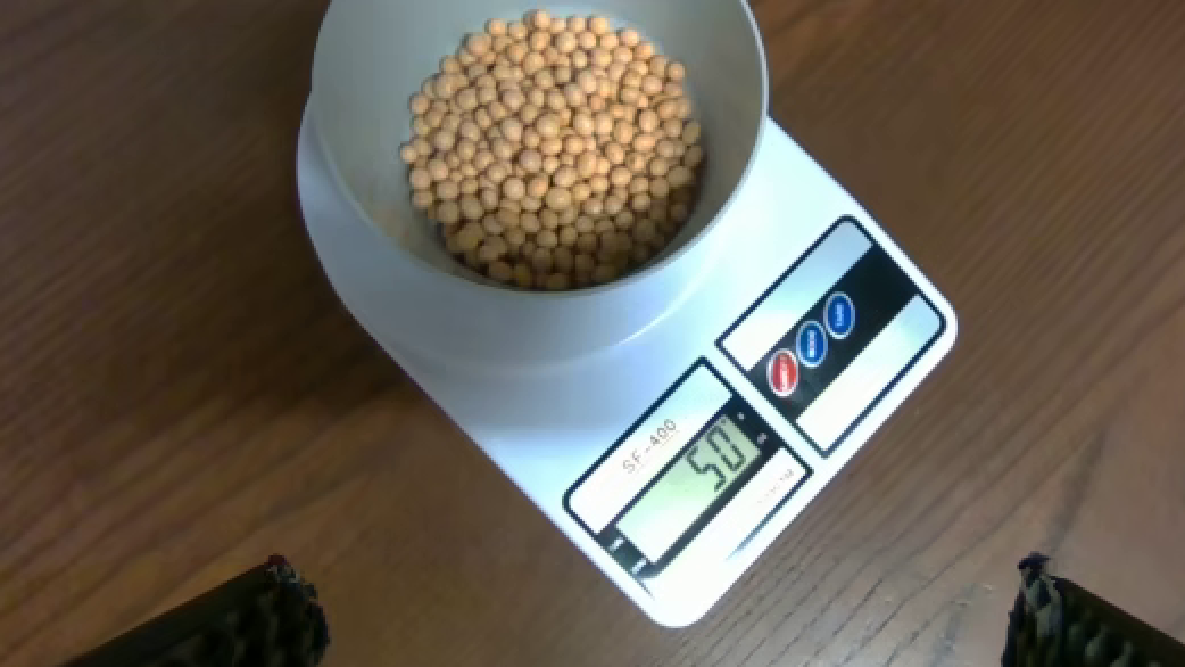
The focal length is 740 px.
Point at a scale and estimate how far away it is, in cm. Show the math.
Location: (672, 397)
Edge pixels: (424, 391), (764, 61)
Size in pixels = sqrt((764 - 424)^2 + (391 - 61)^2) = 474 px
True size: about 14.3 cm
Depth = focal length * true size / size in pixels = 740 * 14.3 / 474 = 22.3 cm
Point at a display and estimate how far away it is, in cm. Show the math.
Location: (717, 458)
Edge pixels: (633, 542), (743, 433)
Size in pixels = sqrt((743 - 633)^2 + (542 - 433)^2) = 155 px
True size: about 5.1 cm
Depth = focal length * true size / size in pixels = 740 * 5.1 / 155 = 24.3 cm
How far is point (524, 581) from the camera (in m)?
0.255
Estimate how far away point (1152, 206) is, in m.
0.294
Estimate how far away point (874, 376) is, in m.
0.260
